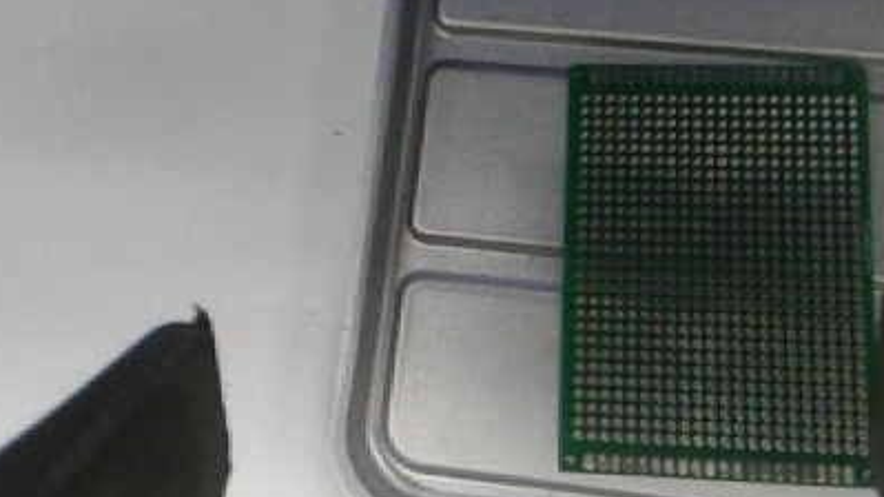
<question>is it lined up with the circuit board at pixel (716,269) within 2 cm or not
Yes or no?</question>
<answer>No</answer>
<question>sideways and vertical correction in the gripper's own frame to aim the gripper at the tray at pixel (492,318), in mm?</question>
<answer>Aligning the claw with the tray at pixel (492,318) in gripper coordinates takes 11 mm left and 49 mm down.</answer>
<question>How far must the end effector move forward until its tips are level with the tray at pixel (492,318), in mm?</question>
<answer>The tray at pixel (492,318): 92 mm.</answer>
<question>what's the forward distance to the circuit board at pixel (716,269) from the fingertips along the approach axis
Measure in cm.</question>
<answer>Around 9 cm to go.</answer>
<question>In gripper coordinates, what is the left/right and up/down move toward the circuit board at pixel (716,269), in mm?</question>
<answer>It's 34 mm right and 38 mm down in the gripper's frame.</answer>
